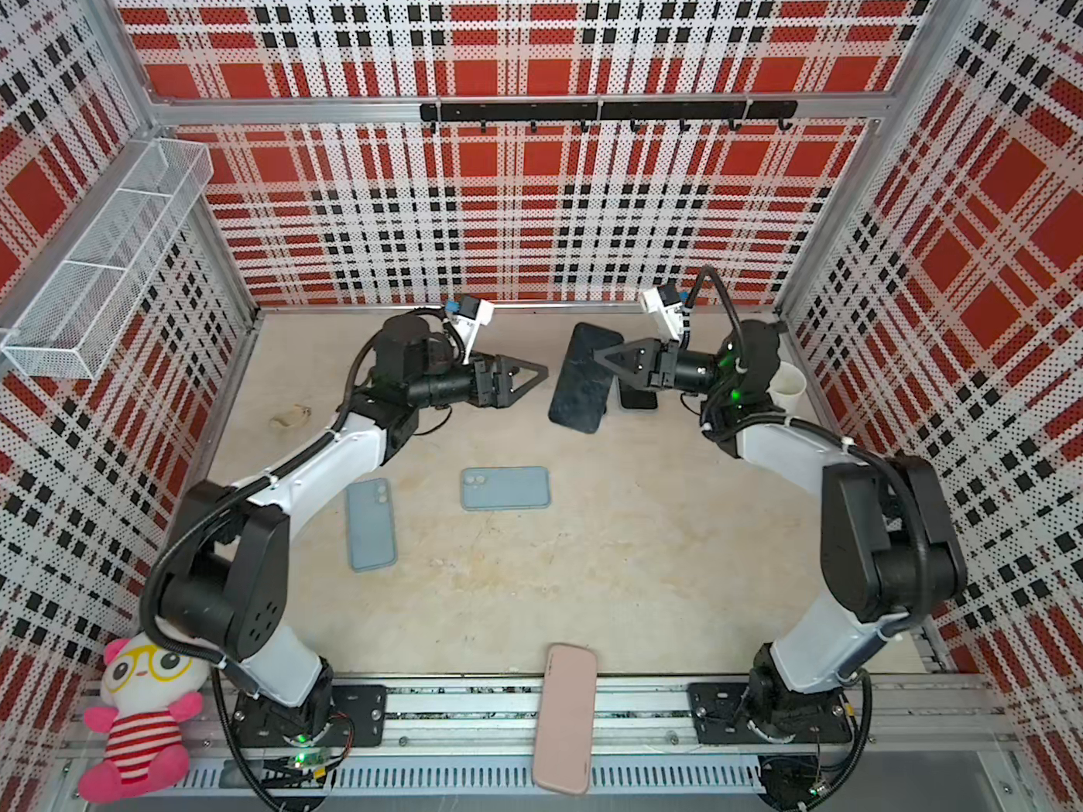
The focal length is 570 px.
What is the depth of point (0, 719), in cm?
64.5
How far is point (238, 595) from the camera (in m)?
0.45
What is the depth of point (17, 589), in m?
0.67
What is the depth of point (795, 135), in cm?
97.0
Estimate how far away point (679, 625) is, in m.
0.83
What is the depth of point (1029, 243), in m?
0.71
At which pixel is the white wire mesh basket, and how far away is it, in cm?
(72, 327), 69.3 cm
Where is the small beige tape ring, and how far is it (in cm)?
(298, 419), 104.1 cm
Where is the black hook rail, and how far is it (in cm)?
(735, 111), 90.3 cm
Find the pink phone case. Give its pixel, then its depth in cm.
(567, 705), 74.2 cm
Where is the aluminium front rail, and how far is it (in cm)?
(449, 736), 74.3 cm
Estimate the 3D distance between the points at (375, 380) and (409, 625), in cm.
39.1
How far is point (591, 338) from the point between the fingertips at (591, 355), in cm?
2.4
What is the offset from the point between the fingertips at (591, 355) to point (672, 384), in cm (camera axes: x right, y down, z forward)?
9.2, 3.7, -5.9
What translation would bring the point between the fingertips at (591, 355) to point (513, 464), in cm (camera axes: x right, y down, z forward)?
-10.1, 18.7, 20.3
